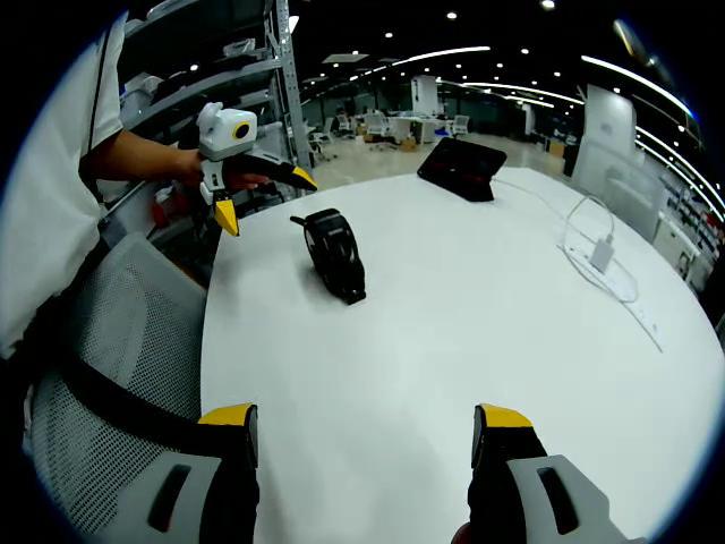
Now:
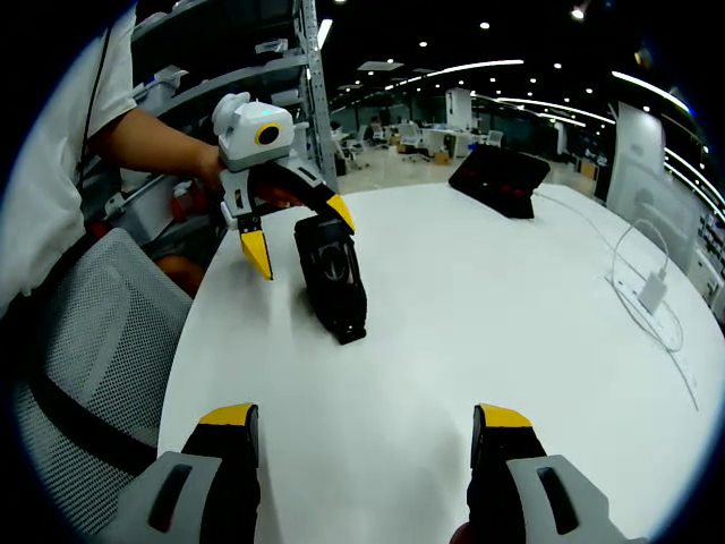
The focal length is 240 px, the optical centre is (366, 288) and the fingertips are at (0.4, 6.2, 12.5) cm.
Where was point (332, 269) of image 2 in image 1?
[341, 248]
